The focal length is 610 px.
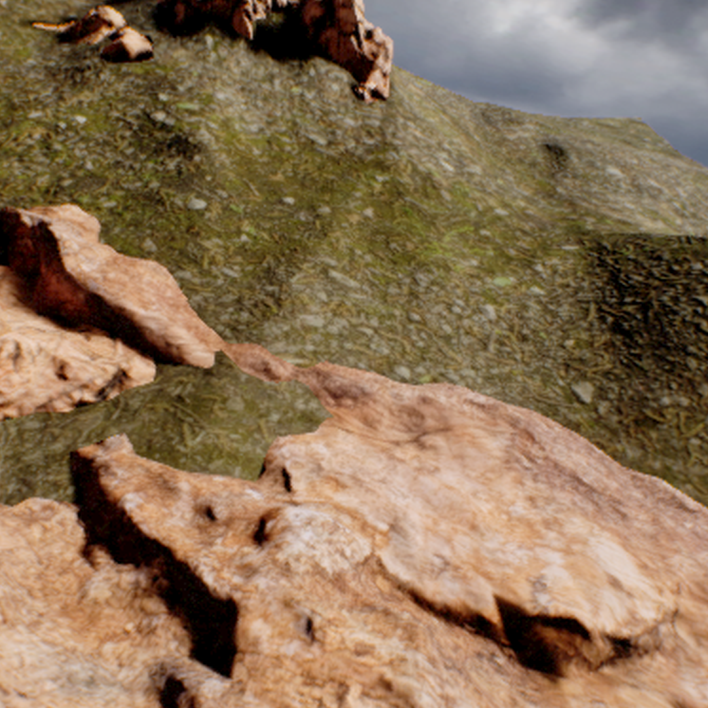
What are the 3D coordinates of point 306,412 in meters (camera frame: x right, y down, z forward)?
(-2.19, 2.68, 27.67)

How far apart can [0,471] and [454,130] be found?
55182 mm

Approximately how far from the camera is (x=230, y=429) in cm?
2581

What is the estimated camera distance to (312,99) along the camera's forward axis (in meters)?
56.5

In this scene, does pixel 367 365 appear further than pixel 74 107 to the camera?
No

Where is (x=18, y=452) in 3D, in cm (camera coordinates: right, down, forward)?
(-1360, 398, 2423)

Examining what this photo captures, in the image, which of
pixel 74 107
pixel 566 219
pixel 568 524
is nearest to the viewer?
pixel 568 524

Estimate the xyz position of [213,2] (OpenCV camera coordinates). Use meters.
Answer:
(-13.35, -33.25, 57.49)

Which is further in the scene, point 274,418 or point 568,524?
point 274,418

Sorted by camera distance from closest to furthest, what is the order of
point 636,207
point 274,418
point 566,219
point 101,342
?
point 274,418
point 101,342
point 566,219
point 636,207

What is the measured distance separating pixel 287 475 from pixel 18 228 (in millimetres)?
23217

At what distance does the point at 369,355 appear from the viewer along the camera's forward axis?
1262 inches

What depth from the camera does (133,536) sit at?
19.6 meters

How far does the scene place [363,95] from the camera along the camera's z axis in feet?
191

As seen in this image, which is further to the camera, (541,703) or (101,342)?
(101,342)

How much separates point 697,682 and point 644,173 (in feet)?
201

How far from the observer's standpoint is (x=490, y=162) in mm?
62302

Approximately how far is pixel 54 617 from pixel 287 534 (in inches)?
271

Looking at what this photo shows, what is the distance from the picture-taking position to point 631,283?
130ft

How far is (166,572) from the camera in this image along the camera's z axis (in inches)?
709

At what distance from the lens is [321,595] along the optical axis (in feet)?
57.3

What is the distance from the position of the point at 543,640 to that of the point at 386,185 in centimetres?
3638

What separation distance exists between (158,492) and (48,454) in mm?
6080
